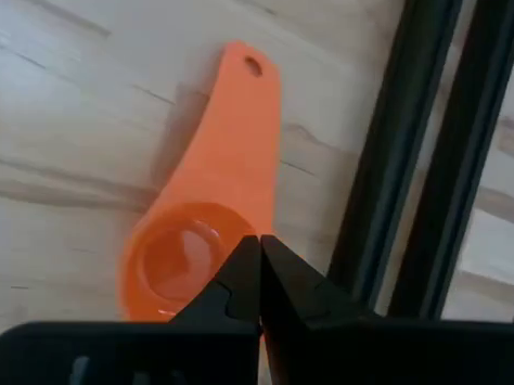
How far ahead, along the approach direction, is the small orange-red plastic scoop-cup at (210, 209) from the gripper fingers?
Around 31 mm.
Relative to the TCP, is the small orange-red plastic scoop-cup off to the right?
No.
